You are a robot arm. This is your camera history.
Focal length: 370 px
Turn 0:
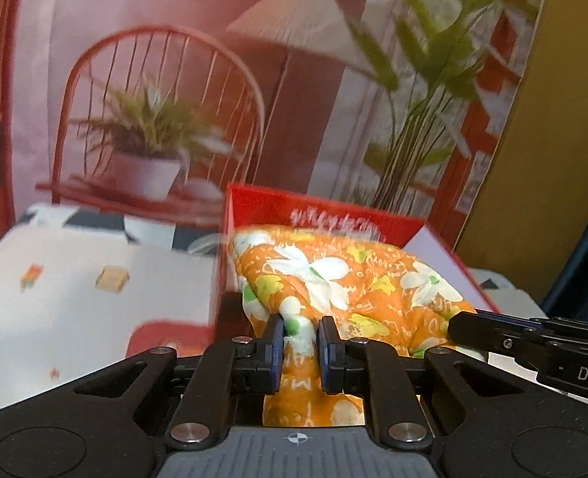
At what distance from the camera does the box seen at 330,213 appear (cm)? 50.5
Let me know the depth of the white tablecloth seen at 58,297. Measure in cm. 37.3
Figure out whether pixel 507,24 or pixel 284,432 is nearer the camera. pixel 284,432
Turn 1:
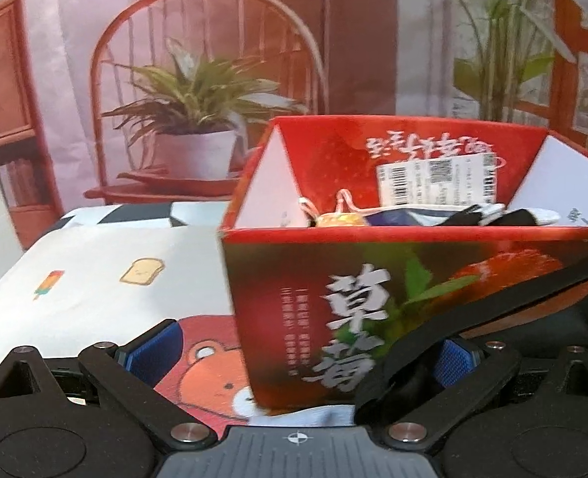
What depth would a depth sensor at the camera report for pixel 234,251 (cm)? 15.4
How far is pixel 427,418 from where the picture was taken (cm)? 6.2
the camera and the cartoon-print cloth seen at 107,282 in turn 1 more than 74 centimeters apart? No
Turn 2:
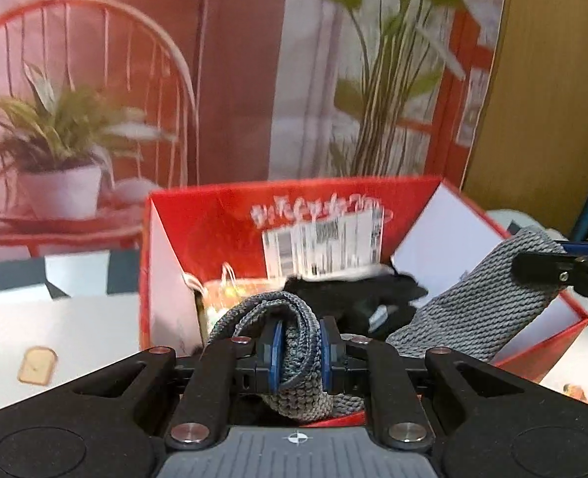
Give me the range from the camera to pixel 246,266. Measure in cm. 35.6
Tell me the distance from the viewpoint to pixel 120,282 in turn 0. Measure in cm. 43.1
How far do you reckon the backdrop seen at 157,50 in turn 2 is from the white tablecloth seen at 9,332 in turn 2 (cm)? 38.0
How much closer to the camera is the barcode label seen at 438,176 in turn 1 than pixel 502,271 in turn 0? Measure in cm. 43.5
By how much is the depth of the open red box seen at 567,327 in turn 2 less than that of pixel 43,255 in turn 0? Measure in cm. 22.9
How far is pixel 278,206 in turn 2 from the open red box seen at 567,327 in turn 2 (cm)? 26.1
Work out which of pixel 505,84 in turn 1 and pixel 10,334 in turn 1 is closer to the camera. pixel 10,334 in turn 1
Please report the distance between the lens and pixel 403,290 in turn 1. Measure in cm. 16.7
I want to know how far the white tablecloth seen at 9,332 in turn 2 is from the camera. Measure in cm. 29.1
